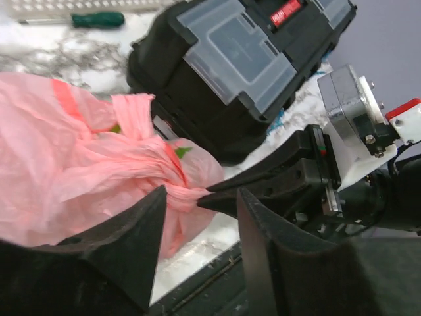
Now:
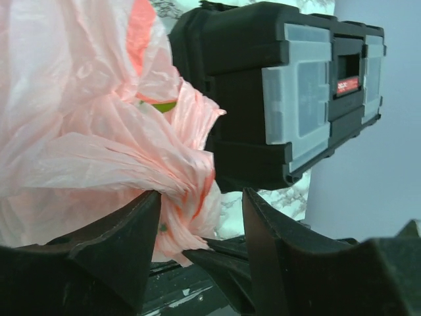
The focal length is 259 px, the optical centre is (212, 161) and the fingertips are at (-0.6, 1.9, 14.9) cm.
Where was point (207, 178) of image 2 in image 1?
[165, 150]
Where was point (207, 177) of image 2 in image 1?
[165, 150]
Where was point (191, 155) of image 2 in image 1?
[143, 143]
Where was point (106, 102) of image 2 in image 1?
[78, 147]
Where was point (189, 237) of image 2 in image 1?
[189, 192]
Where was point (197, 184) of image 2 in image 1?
[162, 158]
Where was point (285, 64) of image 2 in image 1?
[195, 44]
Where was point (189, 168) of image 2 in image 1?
[148, 151]
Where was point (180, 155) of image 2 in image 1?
[137, 147]
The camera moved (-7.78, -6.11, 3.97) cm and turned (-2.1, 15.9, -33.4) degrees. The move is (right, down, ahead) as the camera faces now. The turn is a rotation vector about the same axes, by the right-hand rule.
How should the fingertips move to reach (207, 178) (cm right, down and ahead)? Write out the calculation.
Match in image 1: (165, 150)
Lens distortion: small
Without the rotation = (165, 150) rotated by (2.1, -15.9, 33.4) degrees = (107, 92)
Disparity in x = 107 - 207 = -100 px
Pixels from centre = 107 - 212 = -105 px
Depth = (focal length × move right - pixels from centre × move ahead) / disparity = (259 × (-7.78) - (-105) × 3.97) / (-100) = (-2015.02 - (-416.85)) / (-100) = -1598.17 / (-100) = 16.0 cm
Right of the camera = (x - centre x) × depth / focal length = (207 - 212) × 16.0 / 259 = -0.3 cm
Down from the camera = (y - centre y) × depth / focal length = (178 - 161) × 16.0 / 259 = 1.1 cm
From the fingertips = (right, down, depth) - fingertips = (-0.3, 1.1, 16.0) - (-0.6, 1.9, 14.9) = (0.3, -0.8, 1.1) cm
Between the fingers? maybe
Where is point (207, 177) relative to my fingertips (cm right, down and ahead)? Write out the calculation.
Match in image 1: (165, 150)
Lens distortion: small
Without the rotation = (165, 150) rotated by (2.1, -15.9, 33.4) degrees = (107, 92)
Disparity in x = 107 - 207 = -100 px
Pixels from centre = 107 - 212 = -105 px
Depth = (focal length × move right - pixels from centre × move ahead) / disparity = (259 × (-7.78) - (-105) × 3.97) / (-100) = (-2015.02 - (-416.85)) / (-100) = -1598.17 / (-100) = 16.0 cm
Right of the camera = (x - centre x) × depth / focal length = (207 - 212) × 16.0 / 259 = -0.3 cm
Down from the camera = (y - centre y) × depth / focal length = (177 - 161) × 16.0 / 259 = 1.0 cm
From the fingertips = (right, down, depth) - fingertips = (-0.3, 1.0, 16.0) - (-0.6, 1.9, 14.9) = (0.3, -0.9, 1.1) cm
Between the fingers? maybe
